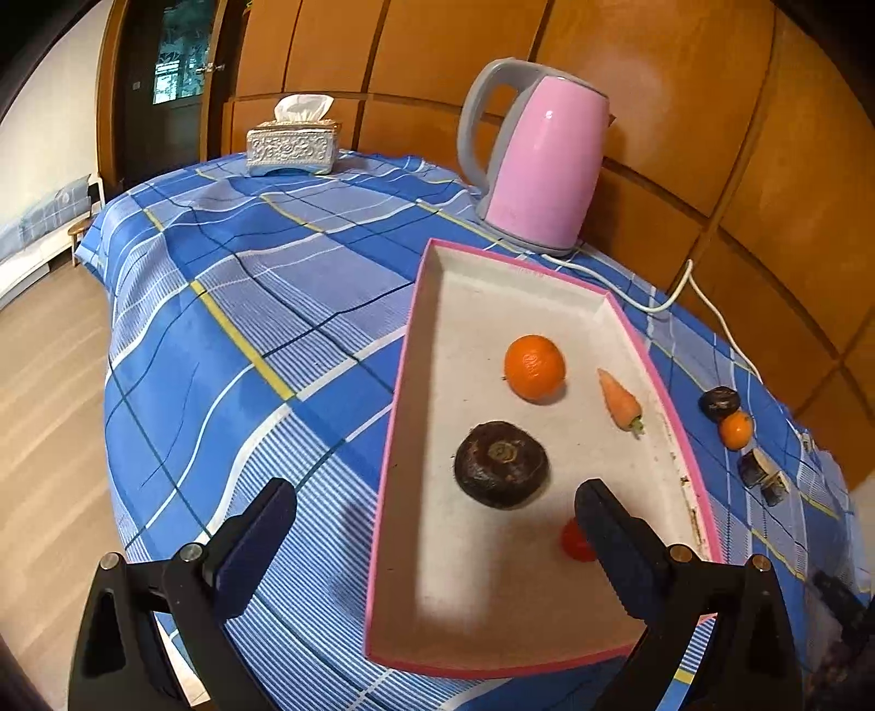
> gripper aperture needed for the dark round fruit (m)? Number only.
0.041
> When you look at this picture and think about how far things are from the camera, which would you say is nearer, the pink kettle or the pink-rimmed tray?
pink-rimmed tray
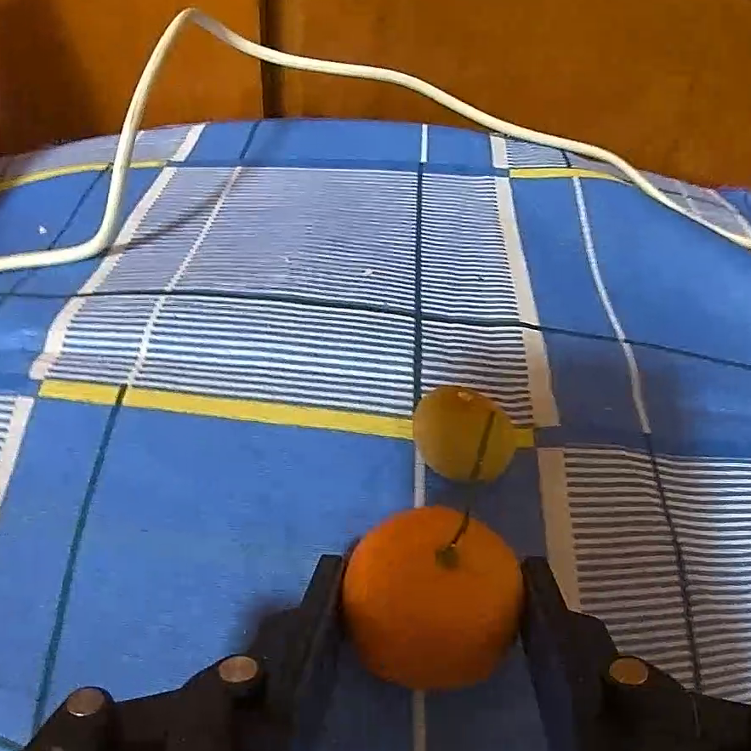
> gripper aperture needed for the small yellow-green fruit (m)? Number only.
0.030
> When you look at this picture and think about how far things are from the camera, which would you say is nearer, the blue checked cloth or the small yellow-green fruit?
small yellow-green fruit
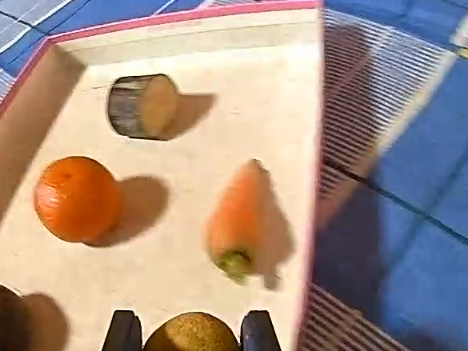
> gripper aperture needed for the small carrot (m)? Number only.
0.023
> When you look at this picture and think about how far things are from the camera, which would you say is nearer, the small carrot or the dark cut stub?
small carrot
